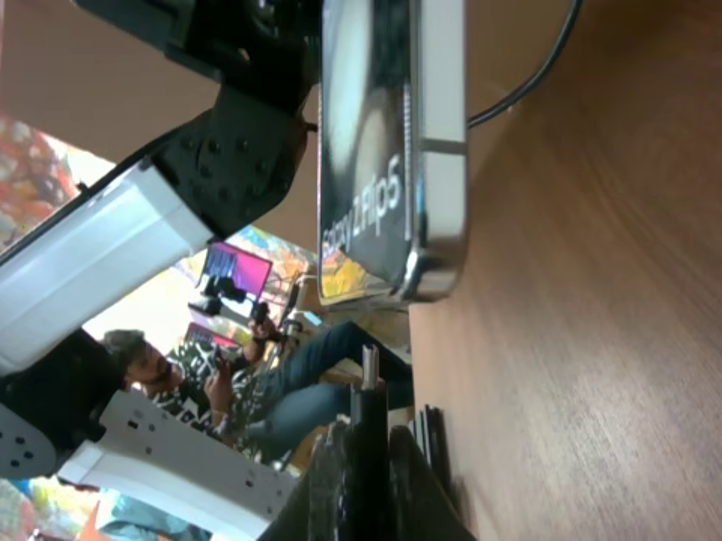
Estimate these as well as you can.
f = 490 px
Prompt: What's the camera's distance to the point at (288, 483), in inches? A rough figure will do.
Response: Close to 17 inches.

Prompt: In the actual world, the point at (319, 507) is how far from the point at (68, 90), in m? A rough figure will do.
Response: Just about 0.87 meters.

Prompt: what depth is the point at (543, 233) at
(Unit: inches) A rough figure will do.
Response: I'd say 22 inches.

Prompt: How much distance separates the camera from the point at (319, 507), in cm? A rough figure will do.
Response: I'd estimate 6 centimeters.

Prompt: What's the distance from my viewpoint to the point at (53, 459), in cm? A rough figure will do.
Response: The point at (53, 459) sits about 33 centimeters away.

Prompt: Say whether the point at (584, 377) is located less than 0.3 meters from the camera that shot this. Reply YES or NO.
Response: NO

